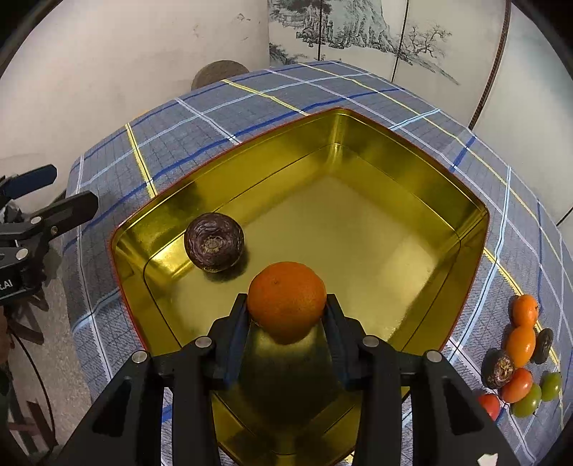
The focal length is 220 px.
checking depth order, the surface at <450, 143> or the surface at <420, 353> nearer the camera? The surface at <420, 353>
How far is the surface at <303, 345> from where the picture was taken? 5.0 inches
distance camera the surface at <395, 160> 7.0 inches
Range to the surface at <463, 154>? 9.6 inches
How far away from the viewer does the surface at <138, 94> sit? 36.4 inches
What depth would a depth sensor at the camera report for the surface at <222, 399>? 4.2 inches
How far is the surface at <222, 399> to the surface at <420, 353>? 4.7 inches
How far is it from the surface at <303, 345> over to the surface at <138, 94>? 62.9 inches
